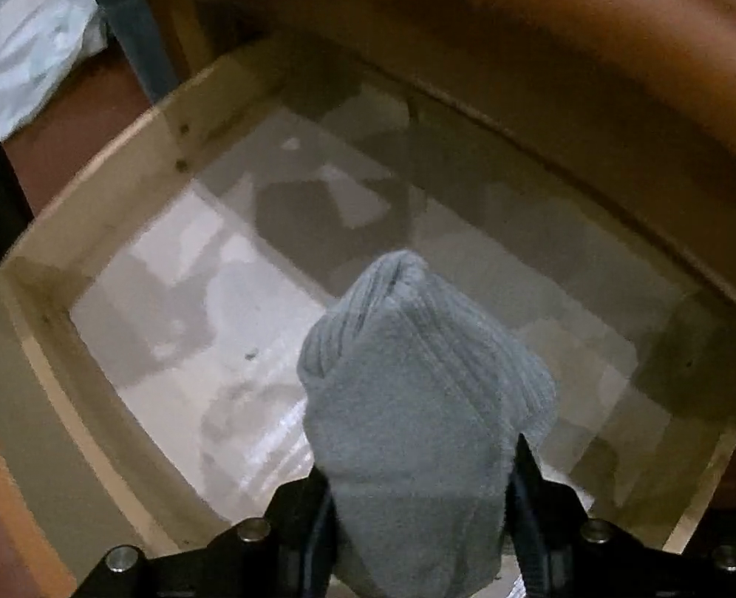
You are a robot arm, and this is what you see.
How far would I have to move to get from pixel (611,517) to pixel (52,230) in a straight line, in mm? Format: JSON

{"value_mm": 366}

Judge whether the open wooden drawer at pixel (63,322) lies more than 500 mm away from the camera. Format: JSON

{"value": false}

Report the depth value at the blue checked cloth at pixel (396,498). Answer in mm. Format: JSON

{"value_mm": null}

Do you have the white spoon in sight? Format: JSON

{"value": false}

